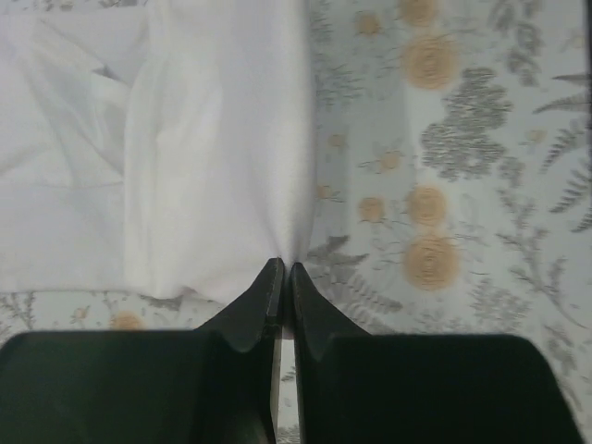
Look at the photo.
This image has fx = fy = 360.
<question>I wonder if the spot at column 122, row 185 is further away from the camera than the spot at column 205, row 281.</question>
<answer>yes</answer>
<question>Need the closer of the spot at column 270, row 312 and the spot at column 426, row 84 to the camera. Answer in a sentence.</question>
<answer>Of the spot at column 270, row 312 and the spot at column 426, row 84, the camera is closer to the spot at column 270, row 312.</answer>
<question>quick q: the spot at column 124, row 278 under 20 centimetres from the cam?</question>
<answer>no</answer>
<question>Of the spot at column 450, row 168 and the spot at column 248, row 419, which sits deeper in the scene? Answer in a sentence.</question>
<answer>Of the spot at column 450, row 168 and the spot at column 248, row 419, the more remote from the camera is the spot at column 450, row 168.</answer>
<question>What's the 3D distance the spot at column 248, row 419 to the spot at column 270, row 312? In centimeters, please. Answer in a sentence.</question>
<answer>As the crow flies, the spot at column 248, row 419 to the spot at column 270, row 312 is 3.0 centimetres.</answer>
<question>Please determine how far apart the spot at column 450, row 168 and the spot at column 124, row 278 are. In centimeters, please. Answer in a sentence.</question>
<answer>Going straight from the spot at column 450, row 168 to the spot at column 124, row 278 covers 26.0 centimetres.</answer>
